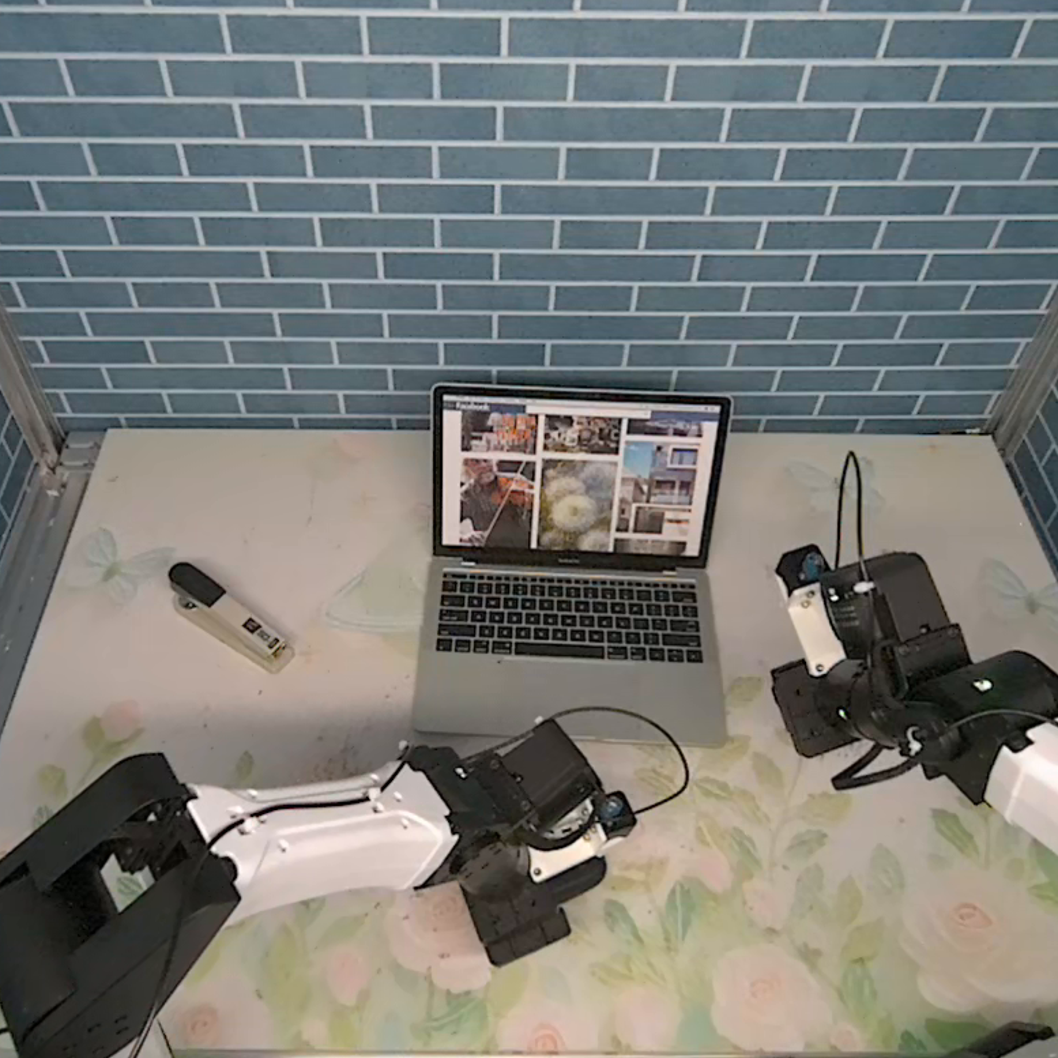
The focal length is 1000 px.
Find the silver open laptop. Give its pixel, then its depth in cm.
(620, 488), 104.7 cm
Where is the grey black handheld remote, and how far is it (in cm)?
(198, 595), 102.3 cm
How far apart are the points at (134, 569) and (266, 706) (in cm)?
23.3
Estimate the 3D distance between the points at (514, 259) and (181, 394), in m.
0.45
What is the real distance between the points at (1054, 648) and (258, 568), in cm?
85.8
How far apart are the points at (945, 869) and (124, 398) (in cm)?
102.7
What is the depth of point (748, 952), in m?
0.85
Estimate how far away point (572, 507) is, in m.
1.06
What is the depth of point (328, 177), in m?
0.99
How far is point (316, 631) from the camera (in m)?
1.05
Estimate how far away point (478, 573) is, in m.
1.09
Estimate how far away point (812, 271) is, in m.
1.09
